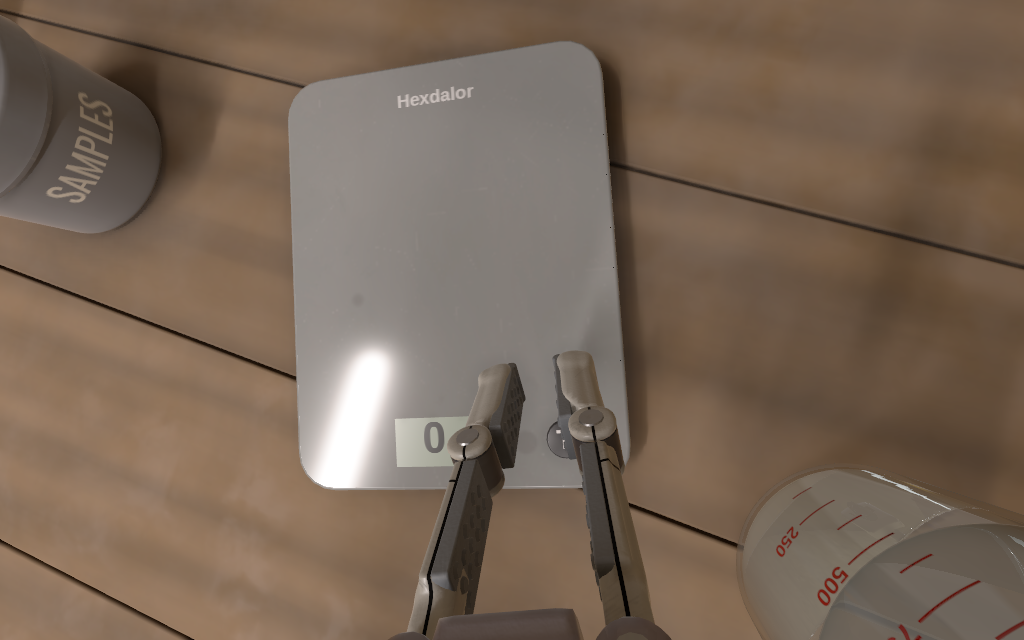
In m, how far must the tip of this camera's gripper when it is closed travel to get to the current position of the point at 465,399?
0.08

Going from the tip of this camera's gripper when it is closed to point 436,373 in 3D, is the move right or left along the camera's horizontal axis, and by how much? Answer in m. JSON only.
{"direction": "left", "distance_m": 0.046}

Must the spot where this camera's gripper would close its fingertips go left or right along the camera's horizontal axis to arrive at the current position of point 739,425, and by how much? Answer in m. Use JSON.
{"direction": "right", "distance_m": 0.103}

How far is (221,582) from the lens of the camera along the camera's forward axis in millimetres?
232

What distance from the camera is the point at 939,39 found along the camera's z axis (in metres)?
0.19

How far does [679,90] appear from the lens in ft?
0.68

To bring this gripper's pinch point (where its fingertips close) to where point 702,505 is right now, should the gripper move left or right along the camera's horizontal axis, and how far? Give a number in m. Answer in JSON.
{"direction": "right", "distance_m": 0.086}

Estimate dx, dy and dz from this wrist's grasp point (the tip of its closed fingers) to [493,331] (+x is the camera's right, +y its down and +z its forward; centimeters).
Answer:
(-1.7, -2.1, 7.1)

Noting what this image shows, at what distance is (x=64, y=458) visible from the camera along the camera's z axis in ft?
0.83

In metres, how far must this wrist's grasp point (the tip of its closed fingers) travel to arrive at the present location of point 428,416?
0.09

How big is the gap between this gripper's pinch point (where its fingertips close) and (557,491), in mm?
103

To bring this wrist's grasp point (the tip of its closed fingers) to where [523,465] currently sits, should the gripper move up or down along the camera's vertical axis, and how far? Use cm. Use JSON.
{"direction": "down", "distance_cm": 4.4}

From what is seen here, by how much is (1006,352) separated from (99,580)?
0.50 m

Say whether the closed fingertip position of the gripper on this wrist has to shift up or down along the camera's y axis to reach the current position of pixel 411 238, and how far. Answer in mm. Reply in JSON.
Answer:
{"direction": "up", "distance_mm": 68}

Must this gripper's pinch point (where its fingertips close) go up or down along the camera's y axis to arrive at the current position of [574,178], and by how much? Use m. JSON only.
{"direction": "up", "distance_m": 0.095}

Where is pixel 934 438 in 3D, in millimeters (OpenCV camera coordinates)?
(194, 54, 184)

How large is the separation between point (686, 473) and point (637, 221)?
129 millimetres

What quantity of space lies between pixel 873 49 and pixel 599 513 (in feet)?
0.85

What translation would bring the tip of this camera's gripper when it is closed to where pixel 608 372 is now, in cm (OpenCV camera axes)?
(3.7, -0.2, 6.2)

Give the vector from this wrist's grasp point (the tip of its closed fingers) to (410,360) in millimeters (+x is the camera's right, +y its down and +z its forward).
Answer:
(-60, -6, 76)
